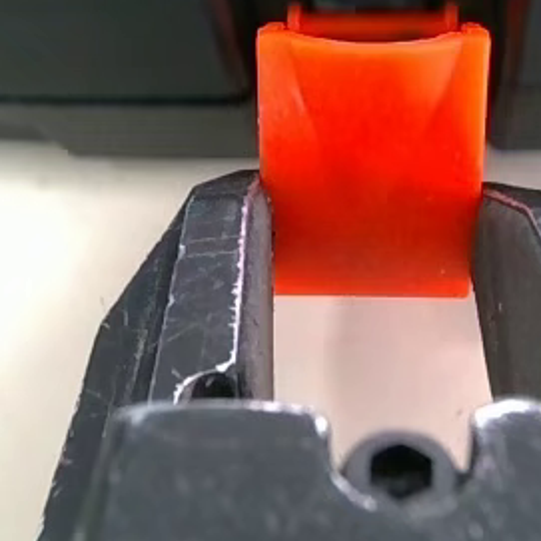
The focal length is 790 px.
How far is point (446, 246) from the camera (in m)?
0.103
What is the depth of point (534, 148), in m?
0.122
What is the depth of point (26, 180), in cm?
15.3
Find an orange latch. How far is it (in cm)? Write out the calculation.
Pixel: (370, 100)
Edges: (372, 14), (372, 294)
Size in pixels = 294 − 14 = 280 px
Real size ≈ 3.7 cm
Depth = focal length × real size / size in pixels = 790 × 3.7 / 280 = 10.4 cm
